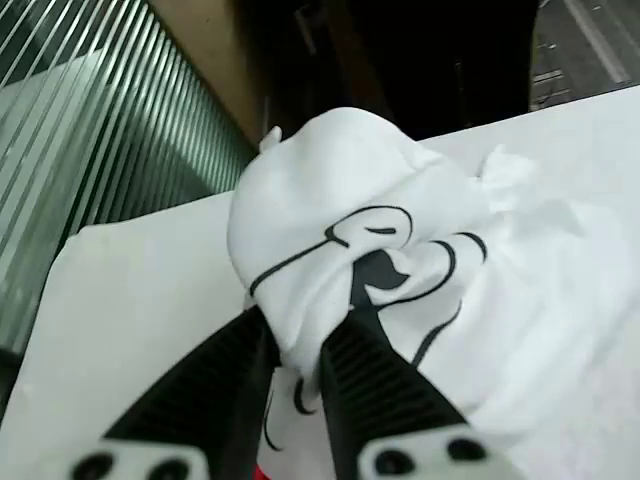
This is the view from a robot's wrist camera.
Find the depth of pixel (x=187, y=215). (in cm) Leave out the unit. 59.0
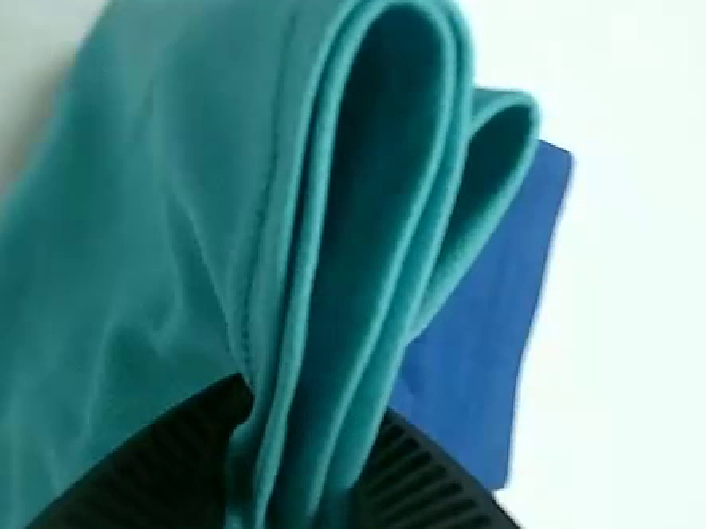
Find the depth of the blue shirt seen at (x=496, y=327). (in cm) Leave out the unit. 27.4
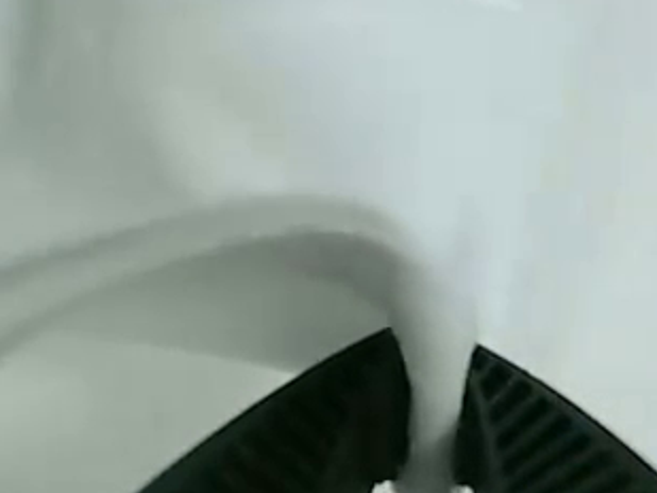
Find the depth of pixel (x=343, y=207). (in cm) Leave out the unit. 16.9
